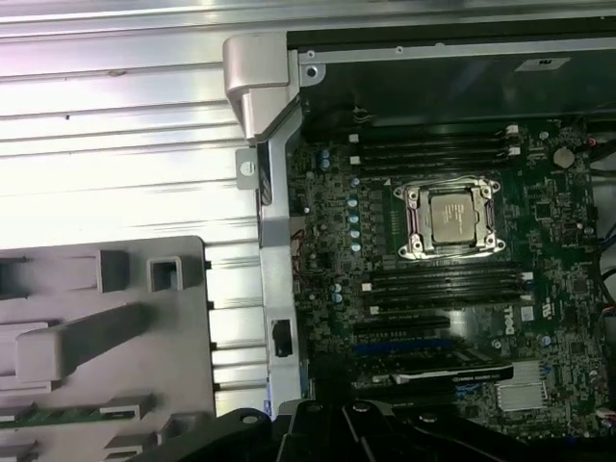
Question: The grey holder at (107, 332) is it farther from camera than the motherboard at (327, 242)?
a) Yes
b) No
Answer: b) No

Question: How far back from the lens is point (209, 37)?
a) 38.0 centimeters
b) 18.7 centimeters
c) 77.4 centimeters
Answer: a) 38.0 centimeters

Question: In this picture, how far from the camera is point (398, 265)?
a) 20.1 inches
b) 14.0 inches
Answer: b) 14.0 inches

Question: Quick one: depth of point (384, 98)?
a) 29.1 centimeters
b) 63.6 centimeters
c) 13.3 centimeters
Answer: a) 29.1 centimeters

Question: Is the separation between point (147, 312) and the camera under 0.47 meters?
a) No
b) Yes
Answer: b) Yes

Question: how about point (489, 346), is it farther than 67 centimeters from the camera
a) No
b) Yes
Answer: a) No

